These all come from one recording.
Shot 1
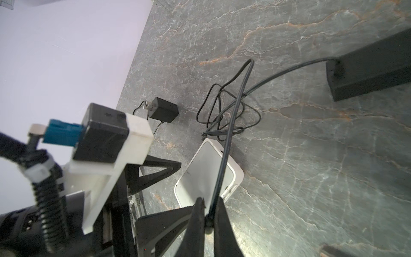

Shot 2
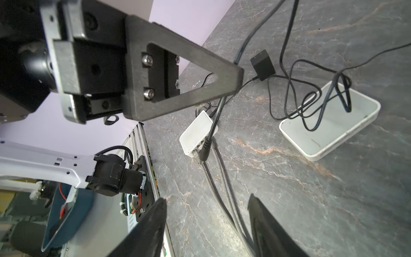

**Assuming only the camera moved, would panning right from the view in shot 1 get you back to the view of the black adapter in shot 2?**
No.

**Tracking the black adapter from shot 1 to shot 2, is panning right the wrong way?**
No.

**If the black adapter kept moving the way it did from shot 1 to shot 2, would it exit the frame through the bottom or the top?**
The top.

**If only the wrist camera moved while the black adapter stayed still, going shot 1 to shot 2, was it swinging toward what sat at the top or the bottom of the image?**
The bottom.

